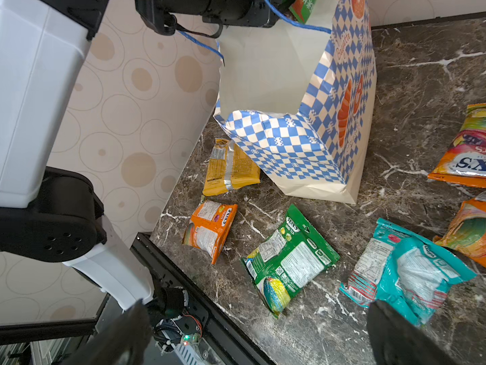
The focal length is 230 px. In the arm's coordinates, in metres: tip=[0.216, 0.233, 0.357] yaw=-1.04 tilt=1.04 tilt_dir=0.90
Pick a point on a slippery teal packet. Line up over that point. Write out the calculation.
Slippery teal packet: pixel (419, 275)
Spot straight below the gripper: (374, 311)
Error right in the image ≈ 0.070 m
Error up in the image ≈ 0.042 m
Image right, in the arm's axes = (cos(yaw), sin(yaw)) = (cos(-1.04), sin(-1.04)) = (0.506, -0.862)
Image up, in the arm's axes = (-sin(yaw), cos(yaw)) = (0.862, 0.506)
Move = error right * image right + error up * image up = 0.070 * (0.506, -0.862) + 0.042 * (0.862, 0.506) = (0.072, -0.039) m
Target = tip + move = (0.216, 0.233) + (0.072, -0.039) = (0.288, 0.194) m
Distance to move = sqrt(0.072^2 + (-0.039)^2) = 0.082 m
Lined up already (within 0.02 m)? 0.082 >= 0.02, so no
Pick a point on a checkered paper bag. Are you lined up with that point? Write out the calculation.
Checkered paper bag: pixel (305, 147)
Spot straight below the gripper: (374, 311)
Error right in the image ≈ -0.014 m
Error up in the image ≈ 0.164 m
Image right, in the arm's axes = (cos(yaw), sin(yaw)) = (cos(-1.04), sin(-1.04)) = (0.506, -0.862)
Image up, in the arm's axes = (-sin(yaw), cos(yaw)) = (0.862, 0.506)
Move = error right * image right + error up * image up = -0.014 * (0.506, -0.862) + 0.164 * (0.862, 0.506) = (0.134, 0.095) m
Target = tip + move = (0.216, 0.233) + (0.134, 0.095) = (0.350, 0.328) m
Distance to move = sqrt(0.134^2 + 0.095^2) = 0.164 m
Lined up (within 0.02 m)? 0.164 >= 0.02, so no
